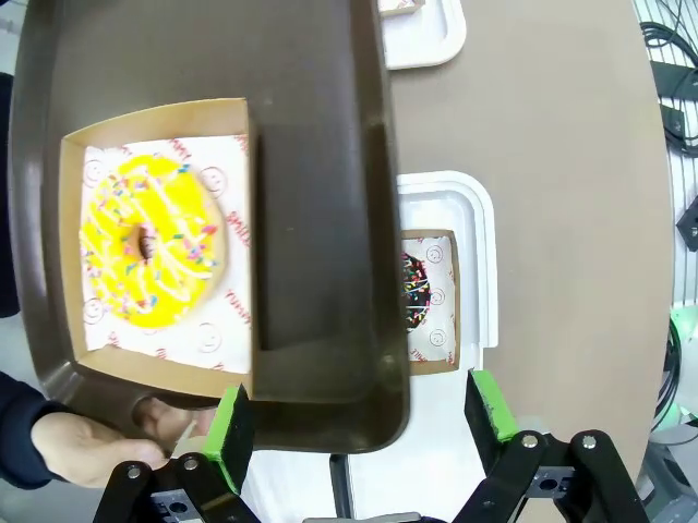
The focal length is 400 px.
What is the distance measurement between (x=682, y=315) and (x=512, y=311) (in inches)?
15.57

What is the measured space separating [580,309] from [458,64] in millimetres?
300

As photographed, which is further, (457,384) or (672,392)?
(672,392)

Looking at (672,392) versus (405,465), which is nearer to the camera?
(405,465)

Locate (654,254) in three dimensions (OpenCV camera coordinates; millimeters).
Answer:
(363, -14, 367)

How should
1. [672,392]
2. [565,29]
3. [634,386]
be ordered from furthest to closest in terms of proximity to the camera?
[672,392]
[634,386]
[565,29]

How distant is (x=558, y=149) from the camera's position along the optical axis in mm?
368

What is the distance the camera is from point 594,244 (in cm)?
37.7

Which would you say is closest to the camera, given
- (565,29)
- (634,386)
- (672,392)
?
(565,29)

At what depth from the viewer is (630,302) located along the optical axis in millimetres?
379

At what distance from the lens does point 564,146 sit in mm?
367

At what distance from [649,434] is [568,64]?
491mm

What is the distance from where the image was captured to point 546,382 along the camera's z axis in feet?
1.327

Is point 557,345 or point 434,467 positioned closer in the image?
point 557,345

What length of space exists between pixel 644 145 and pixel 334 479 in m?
0.466

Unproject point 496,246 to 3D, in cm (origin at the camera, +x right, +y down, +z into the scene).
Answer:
(15.5, -2.0, 39.1)

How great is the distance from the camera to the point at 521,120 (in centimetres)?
36.9

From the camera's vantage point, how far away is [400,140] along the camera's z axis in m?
0.389

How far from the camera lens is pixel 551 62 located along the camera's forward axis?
0.354 m

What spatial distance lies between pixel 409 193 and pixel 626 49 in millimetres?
336

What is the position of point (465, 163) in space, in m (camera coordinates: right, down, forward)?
(0.120, -0.105, 0.384)

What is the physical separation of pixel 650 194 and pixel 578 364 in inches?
8.60

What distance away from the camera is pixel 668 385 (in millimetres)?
478
